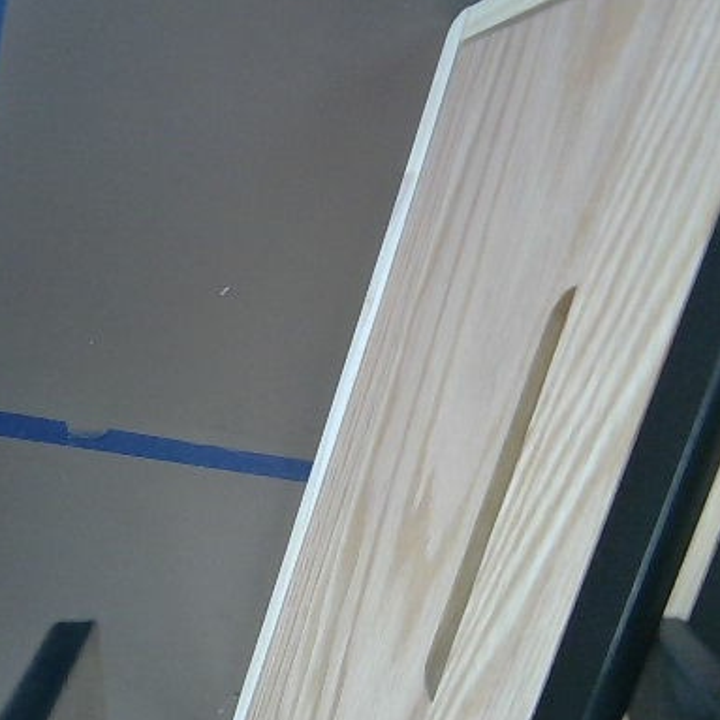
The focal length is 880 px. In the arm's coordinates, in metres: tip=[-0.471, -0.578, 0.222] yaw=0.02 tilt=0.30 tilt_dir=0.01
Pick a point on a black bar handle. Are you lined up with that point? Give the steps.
Black bar handle: at (707, 416)
Where the gripper would land: (179, 419)
Gap right in the image ≈ 0.038 m
Gap up in the image ≈ 0.046 m
Image right, in the arm's axes = (cos(yaw), sin(yaw)) = (cos(0.02), sin(0.02)) = (1.000, 0.020)
Image up, in the arm's axes = (-sin(yaw), cos(yaw)) = (-0.020, 1.000)
Move = gap right × image right + gap up × image up = 0.038 × (1.000, 0.020) + 0.046 × (-0.020, 1.000) = (0.037, 0.047) m
New position = tip + move = (-0.471, -0.578) + (0.037, 0.047) = (-0.434, -0.531) m
Length of the move = √(0.037² + 0.047²) = 0.060 m
Lined up (within 0.02 m)? 0.060 ≥ 0.02, so no
